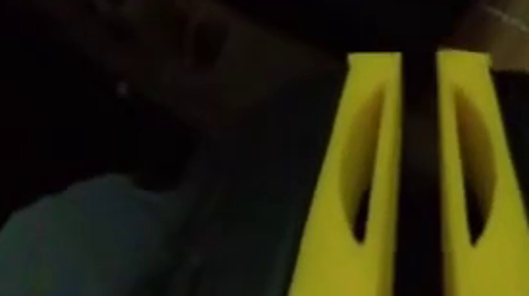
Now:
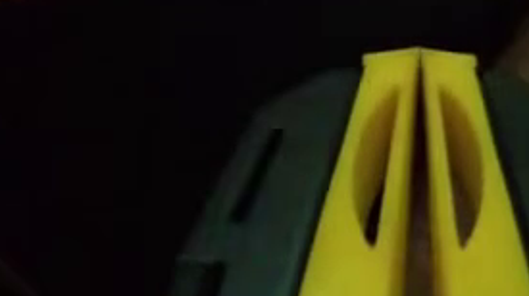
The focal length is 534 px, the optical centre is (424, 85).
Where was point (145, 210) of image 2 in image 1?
out of view
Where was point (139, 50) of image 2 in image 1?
out of view
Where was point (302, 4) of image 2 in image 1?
out of view
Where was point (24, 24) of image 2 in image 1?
out of view
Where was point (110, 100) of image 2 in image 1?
out of view
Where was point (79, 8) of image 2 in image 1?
out of view
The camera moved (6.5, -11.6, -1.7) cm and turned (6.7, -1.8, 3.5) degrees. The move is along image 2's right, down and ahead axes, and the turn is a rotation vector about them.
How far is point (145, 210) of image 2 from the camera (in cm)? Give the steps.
Match in image 1: out of view, so can't triangulate
Estimated depth ≈ 19.0 cm
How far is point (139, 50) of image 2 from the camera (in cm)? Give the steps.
Match in image 1: out of view, so can't triangulate
Estimated depth ≈ 21.0 cm
